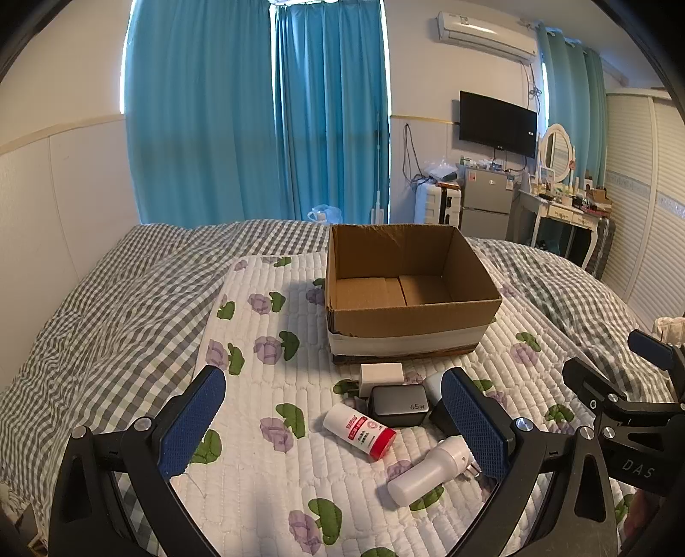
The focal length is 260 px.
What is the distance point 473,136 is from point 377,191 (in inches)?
37.78

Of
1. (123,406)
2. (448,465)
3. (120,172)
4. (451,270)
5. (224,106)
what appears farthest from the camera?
(224,106)

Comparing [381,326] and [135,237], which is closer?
[381,326]

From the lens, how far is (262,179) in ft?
5.765

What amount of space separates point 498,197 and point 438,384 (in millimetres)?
1787

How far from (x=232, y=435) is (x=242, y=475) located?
4.6 cm

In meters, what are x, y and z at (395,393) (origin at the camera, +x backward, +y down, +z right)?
(-0.280, 0.113, 0.072)

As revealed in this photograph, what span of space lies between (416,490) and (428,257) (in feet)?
1.207

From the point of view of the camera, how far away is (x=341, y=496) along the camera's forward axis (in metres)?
0.195

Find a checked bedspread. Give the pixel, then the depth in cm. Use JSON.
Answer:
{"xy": [107, 308], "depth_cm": 43.0}

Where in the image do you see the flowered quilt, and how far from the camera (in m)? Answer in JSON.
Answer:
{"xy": [265, 385], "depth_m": 0.298}

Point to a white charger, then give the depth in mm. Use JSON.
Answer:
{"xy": [381, 375], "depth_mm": 291}

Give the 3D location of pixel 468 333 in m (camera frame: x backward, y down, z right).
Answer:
(-0.303, 0.051, 0.173)

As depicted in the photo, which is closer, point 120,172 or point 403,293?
point 403,293

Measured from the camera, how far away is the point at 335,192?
7.163ft

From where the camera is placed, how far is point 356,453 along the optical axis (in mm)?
243

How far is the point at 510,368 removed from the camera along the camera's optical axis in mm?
297

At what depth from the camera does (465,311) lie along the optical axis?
0.276 metres

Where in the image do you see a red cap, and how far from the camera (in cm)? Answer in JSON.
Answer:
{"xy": [383, 444], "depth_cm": 22.8}

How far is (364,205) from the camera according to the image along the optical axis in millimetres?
2200

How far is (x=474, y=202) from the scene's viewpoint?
1.566m
